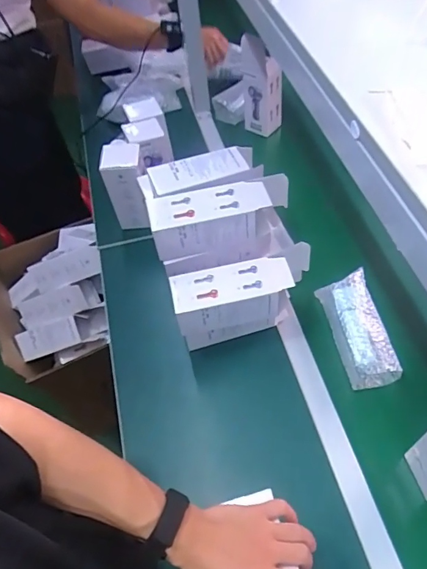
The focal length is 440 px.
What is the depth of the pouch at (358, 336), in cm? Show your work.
Edge pixels: (338, 281), (381, 386)
True size ≈ 20.4 cm
Size in pixels = √((381 − 338)² + (386 − 281)²) = 113 px
Depth = focal length × true size ÷ size in pixels = 440 × 20.4 ÷ 113 = 79.4 cm
